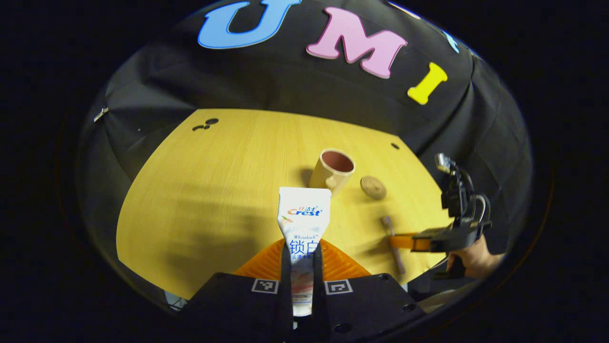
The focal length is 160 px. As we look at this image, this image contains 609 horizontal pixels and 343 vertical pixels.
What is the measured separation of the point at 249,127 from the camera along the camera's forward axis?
48.3 cm

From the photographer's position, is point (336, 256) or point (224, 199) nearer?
point (336, 256)

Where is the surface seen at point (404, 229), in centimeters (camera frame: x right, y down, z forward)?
(26.9, 16.4, 31.6)

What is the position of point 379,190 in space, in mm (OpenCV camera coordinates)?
(222, 51, 405)

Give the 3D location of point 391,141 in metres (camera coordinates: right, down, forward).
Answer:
(0.464, -0.202, 0.690)

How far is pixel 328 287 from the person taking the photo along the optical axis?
0.062 m

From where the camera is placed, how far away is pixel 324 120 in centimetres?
64.3

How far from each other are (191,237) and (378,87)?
2.547ft

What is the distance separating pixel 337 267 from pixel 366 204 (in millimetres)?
297

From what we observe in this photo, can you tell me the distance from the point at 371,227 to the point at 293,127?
1.481 ft

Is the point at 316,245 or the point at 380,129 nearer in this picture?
the point at 316,245

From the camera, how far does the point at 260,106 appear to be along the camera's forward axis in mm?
552

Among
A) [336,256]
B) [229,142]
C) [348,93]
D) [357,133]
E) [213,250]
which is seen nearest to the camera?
[336,256]

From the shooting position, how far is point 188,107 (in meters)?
0.454

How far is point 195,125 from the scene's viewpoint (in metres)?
0.432

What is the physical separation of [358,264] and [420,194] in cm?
53.5

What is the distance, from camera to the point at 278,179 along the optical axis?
0.353m

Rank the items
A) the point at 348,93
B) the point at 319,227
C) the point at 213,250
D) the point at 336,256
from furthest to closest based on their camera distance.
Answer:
the point at 348,93 → the point at 213,250 → the point at 319,227 → the point at 336,256

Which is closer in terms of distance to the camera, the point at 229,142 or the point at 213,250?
the point at 213,250

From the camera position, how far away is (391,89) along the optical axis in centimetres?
45.6

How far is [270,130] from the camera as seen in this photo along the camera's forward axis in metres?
0.493

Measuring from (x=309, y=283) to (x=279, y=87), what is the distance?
2.019 ft

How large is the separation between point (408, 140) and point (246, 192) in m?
0.909
